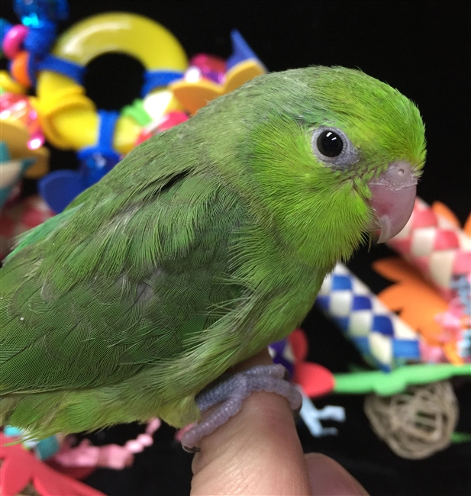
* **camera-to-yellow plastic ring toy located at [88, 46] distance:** 219 millimetres
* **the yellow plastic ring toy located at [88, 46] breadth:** 52 millimetres
